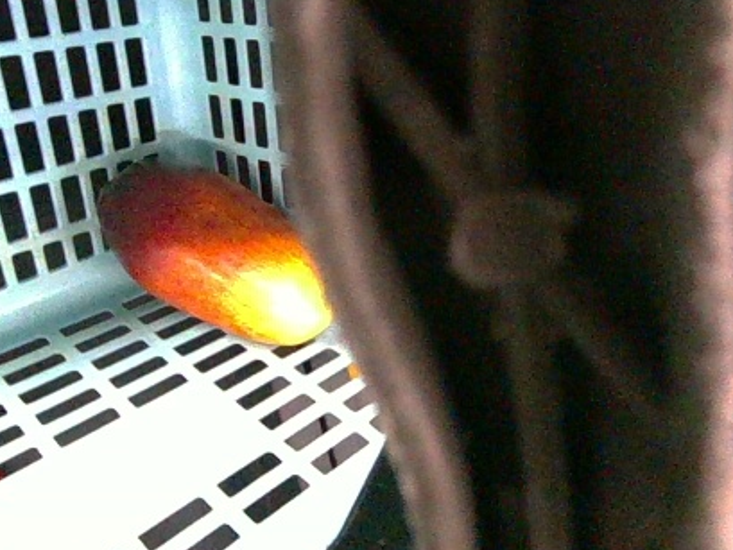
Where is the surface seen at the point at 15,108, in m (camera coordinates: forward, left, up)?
(0.288, 0.142, 0.067)

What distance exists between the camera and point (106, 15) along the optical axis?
30.1 centimetres

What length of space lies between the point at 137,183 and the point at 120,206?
1.1cm

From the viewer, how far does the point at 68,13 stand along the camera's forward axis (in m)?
0.29

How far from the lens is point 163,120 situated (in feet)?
1.08

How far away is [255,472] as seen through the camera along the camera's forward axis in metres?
0.24

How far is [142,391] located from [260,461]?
57 millimetres

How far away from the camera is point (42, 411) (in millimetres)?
264

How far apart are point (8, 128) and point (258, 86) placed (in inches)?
4.02

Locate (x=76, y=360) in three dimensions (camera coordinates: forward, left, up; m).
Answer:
(0.288, 0.115, -0.034)

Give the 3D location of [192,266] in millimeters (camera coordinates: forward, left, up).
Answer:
(277, 67, 4)

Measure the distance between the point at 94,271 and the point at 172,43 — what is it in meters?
0.11

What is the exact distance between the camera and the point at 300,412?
10.43 inches

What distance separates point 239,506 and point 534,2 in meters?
0.21

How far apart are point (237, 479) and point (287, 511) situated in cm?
2.0

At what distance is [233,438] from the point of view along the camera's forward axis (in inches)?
10.01

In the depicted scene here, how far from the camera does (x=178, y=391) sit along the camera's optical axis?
0.27 metres

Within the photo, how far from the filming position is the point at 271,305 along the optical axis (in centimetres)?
27.7
